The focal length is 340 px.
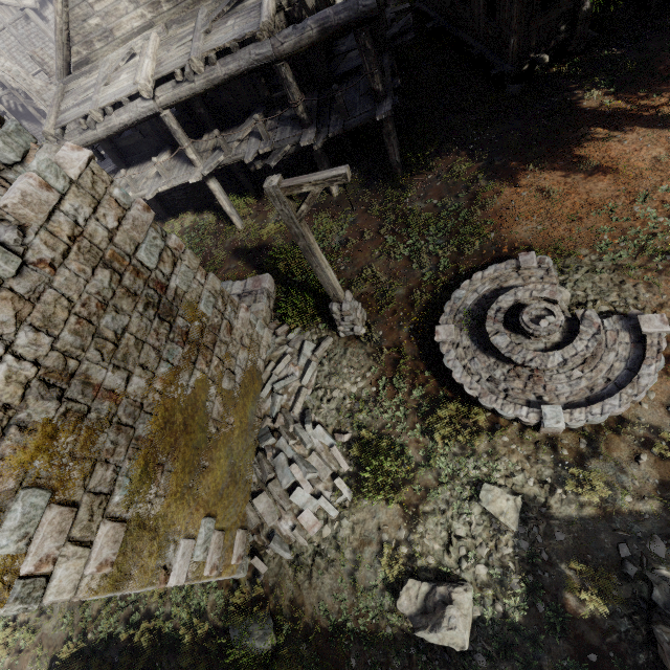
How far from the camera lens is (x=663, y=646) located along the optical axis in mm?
4625

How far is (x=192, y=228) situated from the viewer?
1555cm

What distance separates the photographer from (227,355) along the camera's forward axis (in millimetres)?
7977

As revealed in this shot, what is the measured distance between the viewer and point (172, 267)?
669 centimetres

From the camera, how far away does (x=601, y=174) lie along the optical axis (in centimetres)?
888

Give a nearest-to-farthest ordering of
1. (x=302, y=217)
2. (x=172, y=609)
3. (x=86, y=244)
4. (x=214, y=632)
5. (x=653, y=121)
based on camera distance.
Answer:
(x=86, y=244), (x=302, y=217), (x=214, y=632), (x=172, y=609), (x=653, y=121)

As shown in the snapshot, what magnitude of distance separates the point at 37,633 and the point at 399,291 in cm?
1361

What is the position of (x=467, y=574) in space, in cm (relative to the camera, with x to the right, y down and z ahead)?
(244, 440, 617)

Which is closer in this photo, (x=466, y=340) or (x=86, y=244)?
(x=86, y=244)

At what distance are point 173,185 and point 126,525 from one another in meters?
11.7

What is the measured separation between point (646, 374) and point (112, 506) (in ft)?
30.4

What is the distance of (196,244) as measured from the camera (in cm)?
1509

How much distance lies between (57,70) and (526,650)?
20750 mm

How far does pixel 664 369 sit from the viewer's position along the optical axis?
646 cm

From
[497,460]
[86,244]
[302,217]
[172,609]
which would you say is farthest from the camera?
[172,609]

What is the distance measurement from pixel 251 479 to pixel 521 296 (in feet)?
25.2

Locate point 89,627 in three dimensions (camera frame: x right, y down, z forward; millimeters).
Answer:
(-6137, 7315, 8375)

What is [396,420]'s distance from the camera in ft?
26.1

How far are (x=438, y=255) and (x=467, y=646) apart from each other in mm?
8479

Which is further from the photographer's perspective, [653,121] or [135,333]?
[653,121]

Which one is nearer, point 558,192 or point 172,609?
point 172,609

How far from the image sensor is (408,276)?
384 inches

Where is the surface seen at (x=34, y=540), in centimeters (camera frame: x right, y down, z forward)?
(-365, 249, 406)
